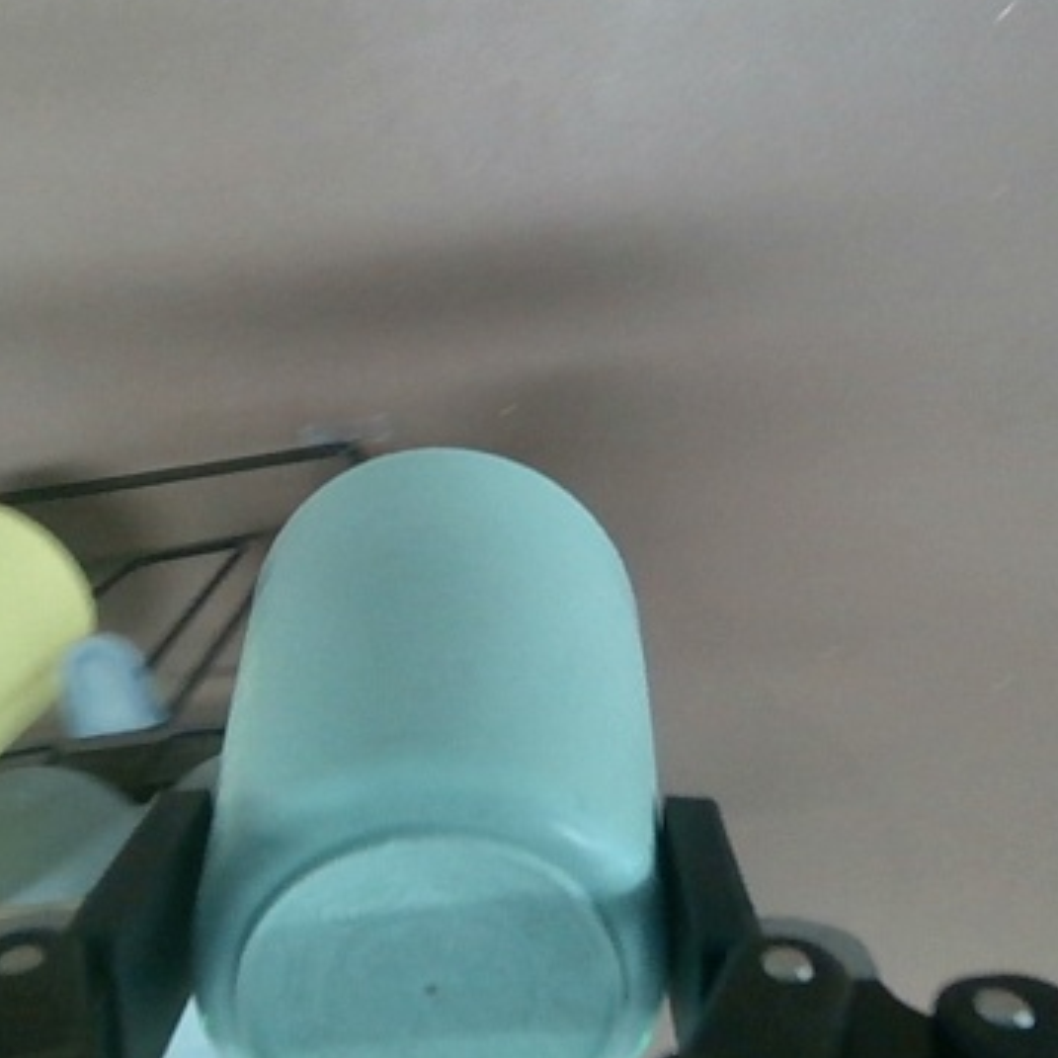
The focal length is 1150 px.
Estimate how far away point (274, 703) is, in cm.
15.5
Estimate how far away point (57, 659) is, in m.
0.33
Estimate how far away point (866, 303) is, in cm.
39.5
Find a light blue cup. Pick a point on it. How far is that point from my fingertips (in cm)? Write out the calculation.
Where the fingertips would meet: pixel (444, 851), depth ≈ 16.4 cm
Light blue cup: pixel (431, 949), depth ≈ 13.3 cm
Forward = object depth - fingertip depth = 13.3 - 16.4 = -3.1 cm
Right of the fingertips ≈ 0.0 cm
Down from the fingertips ≈ 0.0 cm
Distance = √(forward² + right² + down²) = √((-3.1)² + 0.0² + 0.0²) = 3.1 cm
